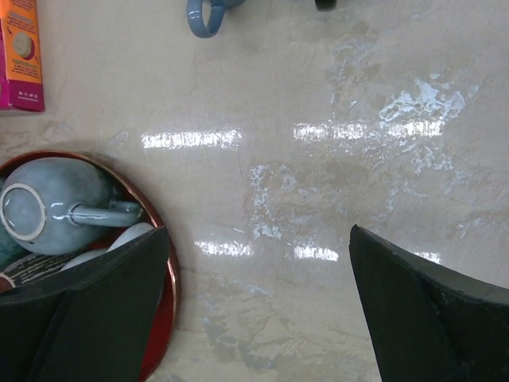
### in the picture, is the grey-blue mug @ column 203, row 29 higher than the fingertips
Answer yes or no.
Yes.

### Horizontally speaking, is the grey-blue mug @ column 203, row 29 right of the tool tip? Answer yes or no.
no

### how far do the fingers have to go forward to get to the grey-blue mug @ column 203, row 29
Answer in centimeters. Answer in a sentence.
The grey-blue mug @ column 203, row 29 lies ahead of the gripper tips, along the gripper axis, by 18.0 cm.

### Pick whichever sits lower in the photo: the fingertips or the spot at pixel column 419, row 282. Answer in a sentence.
In the photo, the spot at pixel column 419, row 282 appears lower than the fingertips.

